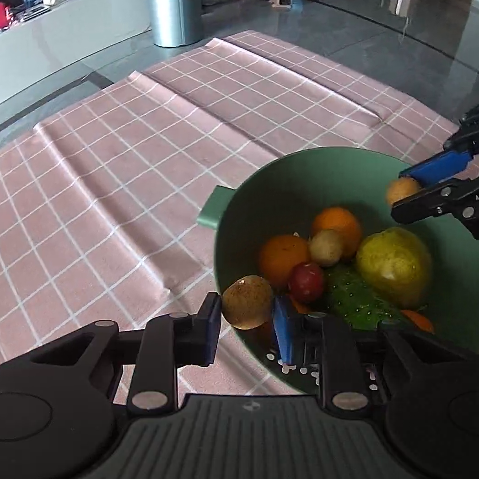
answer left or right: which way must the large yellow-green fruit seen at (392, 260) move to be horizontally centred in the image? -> left
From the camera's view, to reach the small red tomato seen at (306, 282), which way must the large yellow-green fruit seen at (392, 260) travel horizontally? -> left
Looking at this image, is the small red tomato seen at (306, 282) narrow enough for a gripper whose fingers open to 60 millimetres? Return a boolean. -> true
